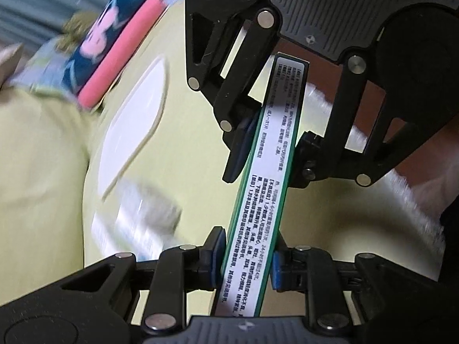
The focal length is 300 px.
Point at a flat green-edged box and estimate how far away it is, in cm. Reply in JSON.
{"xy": [269, 181], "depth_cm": 12.6}
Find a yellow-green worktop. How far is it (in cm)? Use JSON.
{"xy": [23, 185], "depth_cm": 60.5}
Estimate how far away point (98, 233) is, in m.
0.316
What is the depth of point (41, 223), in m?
0.574
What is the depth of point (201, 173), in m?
0.336
